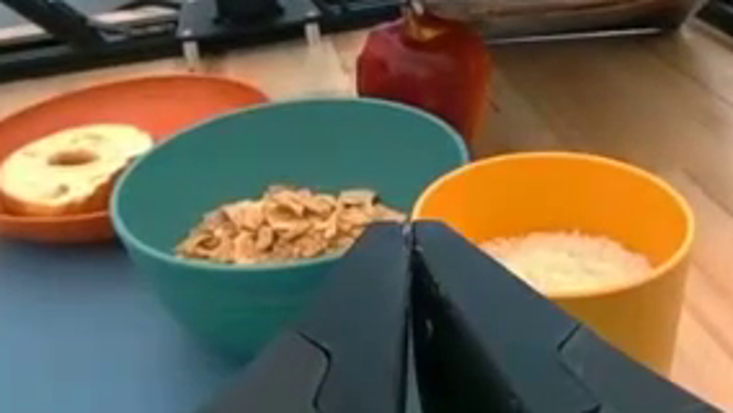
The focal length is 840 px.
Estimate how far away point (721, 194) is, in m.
0.433
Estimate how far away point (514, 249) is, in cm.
26.4
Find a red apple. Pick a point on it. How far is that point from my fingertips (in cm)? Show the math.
Where the fingertips would meet: at (416, 249), depth ≈ 10.9 cm
Red apple: at (424, 63), depth ≈ 45.4 cm
Ahead = object depth - fingertip depth = 45.4 - 10.9 = 34.5 cm
Right of the fingertips ≈ 3.8 cm
Down from the fingertips ≈ -4.2 cm
Total distance = √(ahead² + right² + down²) = √(34.5² + 3.8² + (-4.2)²) = 35.0 cm
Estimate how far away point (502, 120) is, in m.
0.544
